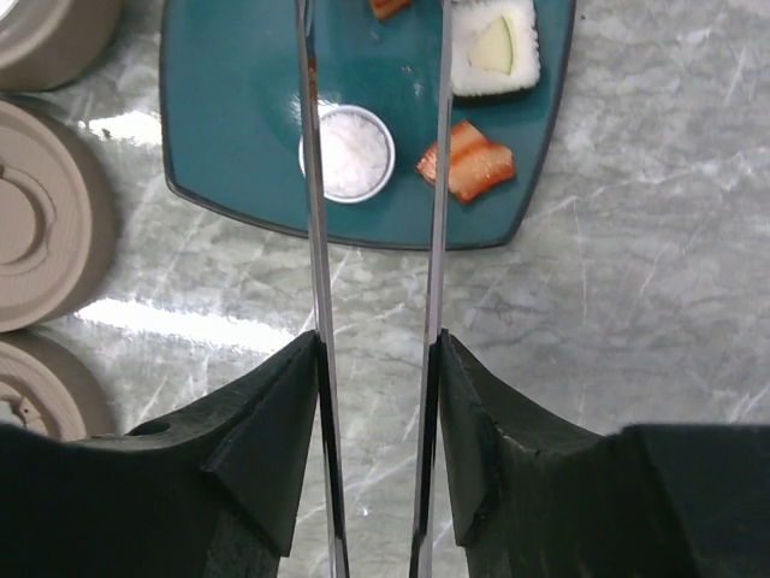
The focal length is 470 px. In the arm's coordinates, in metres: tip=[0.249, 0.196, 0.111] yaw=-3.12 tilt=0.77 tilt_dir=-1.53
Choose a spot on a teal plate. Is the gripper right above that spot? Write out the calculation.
Teal plate: pixel (229, 51)
Going straight down, the gripper lands at: (389, 300)
Error right in the image: about -0.074 m
Error up in the image: about 0.121 m
Image right, in the arm's axes = (cos(yaw), sin(yaw)) = (cos(-3.12), sin(-3.12)) = (-1.000, -0.022)
Image up, in the arm's axes = (-sin(yaw), cos(yaw)) = (0.022, -1.000)
Move = error right * image right + error up * image up = -0.074 * (-1.000, -0.022) + 0.121 * (0.022, -1.000) = (0.077, -0.119) m
Target = tip + move = (0.249, 0.196) + (0.077, -0.119) = (0.326, 0.077) m
Distance to move = sqrt(0.077^2 + (-0.119)^2) = 0.142 m
Lined up (within 0.02 m)? 0.142 >= 0.02, so no
